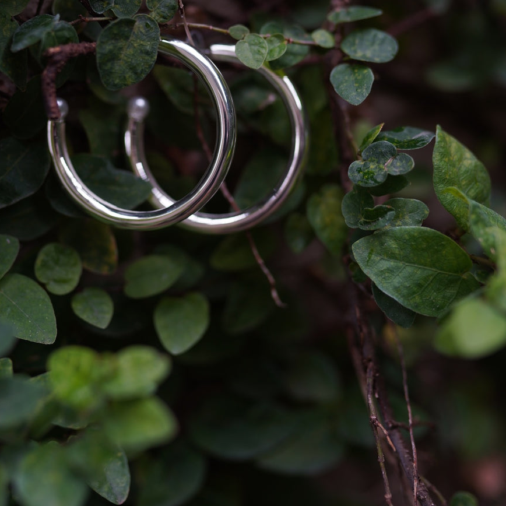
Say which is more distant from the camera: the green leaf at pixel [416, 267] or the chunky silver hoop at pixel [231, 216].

The chunky silver hoop

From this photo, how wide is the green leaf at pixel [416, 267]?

About 13 mm

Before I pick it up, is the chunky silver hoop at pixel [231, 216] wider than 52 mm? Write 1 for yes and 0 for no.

0

